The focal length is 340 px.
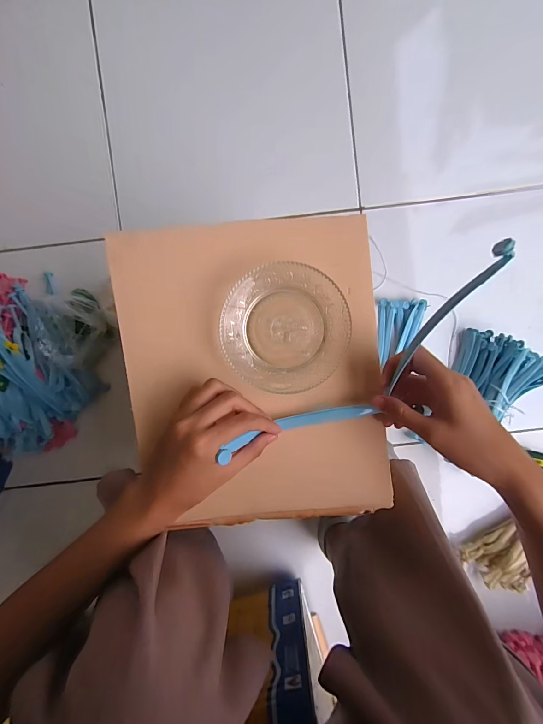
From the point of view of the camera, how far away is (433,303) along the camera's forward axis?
1.851 ft

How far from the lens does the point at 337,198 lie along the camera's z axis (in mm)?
670

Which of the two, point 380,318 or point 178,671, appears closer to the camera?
point 178,671

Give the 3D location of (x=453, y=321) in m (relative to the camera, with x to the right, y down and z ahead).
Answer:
(0.306, -0.068, 0.563)

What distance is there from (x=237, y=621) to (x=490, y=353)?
1.816ft

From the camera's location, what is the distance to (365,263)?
1.015 feet

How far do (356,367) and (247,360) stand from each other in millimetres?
104

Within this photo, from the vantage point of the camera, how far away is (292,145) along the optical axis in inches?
25.74

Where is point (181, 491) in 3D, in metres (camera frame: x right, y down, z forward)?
(-0.072, 0.104, 0.270)

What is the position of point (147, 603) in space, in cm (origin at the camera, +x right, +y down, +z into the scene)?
(-7.7, 15.1, 21.0)

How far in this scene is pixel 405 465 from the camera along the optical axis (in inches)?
14.80

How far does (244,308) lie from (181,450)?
0.447 ft

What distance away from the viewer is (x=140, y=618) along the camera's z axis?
200 millimetres

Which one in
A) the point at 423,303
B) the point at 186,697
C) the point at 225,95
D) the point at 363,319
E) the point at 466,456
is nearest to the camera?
the point at 186,697

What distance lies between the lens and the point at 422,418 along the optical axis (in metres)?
0.260

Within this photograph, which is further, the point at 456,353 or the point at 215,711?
the point at 456,353

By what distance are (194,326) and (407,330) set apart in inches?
14.79

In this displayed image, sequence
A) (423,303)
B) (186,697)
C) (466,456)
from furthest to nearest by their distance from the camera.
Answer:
(423,303) > (466,456) > (186,697)

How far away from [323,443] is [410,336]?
30.1 cm

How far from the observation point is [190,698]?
18.1 cm

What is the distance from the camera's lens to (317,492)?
0.336m

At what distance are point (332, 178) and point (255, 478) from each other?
23.51 inches

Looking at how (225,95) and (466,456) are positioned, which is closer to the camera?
(466,456)
